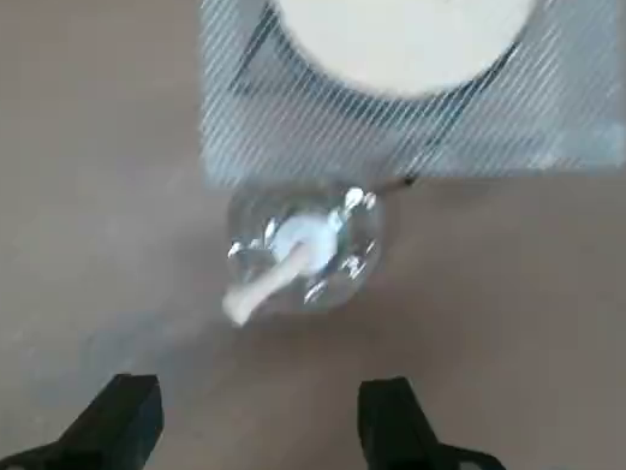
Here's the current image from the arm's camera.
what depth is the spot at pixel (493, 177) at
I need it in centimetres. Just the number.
27.6
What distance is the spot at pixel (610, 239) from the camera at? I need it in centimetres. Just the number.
28.3
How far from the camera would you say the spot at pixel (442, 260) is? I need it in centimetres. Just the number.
27.7
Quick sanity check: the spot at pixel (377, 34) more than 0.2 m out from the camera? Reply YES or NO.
NO
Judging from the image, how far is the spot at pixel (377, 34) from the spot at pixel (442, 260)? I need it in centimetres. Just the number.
16.6
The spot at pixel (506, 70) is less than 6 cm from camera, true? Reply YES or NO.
NO
